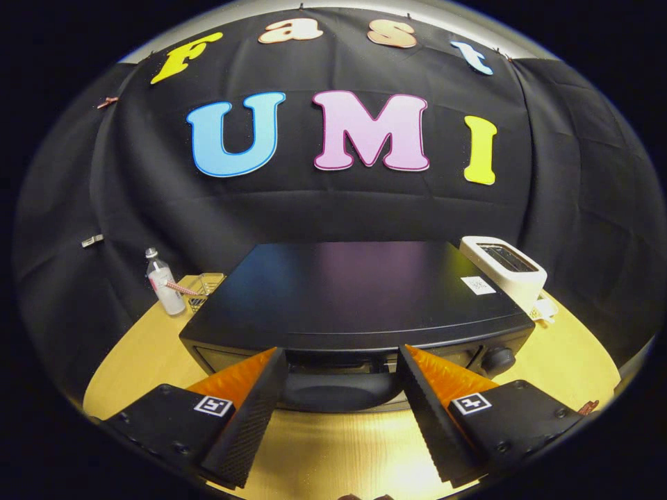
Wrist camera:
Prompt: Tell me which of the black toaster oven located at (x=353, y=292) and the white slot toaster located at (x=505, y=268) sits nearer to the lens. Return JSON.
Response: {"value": "black toaster oven"}

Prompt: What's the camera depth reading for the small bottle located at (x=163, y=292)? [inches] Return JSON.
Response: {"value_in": 15.0}

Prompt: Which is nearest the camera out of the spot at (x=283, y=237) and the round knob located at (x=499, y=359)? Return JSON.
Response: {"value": "round knob located at (x=499, y=359)"}

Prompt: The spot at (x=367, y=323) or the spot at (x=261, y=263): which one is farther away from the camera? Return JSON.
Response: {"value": "spot at (x=261, y=263)"}

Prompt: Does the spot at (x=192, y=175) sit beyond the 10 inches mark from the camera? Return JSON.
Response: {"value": true}

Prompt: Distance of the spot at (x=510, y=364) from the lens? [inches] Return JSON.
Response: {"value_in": 5.5}

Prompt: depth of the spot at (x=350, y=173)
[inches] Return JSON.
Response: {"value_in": 24.7}

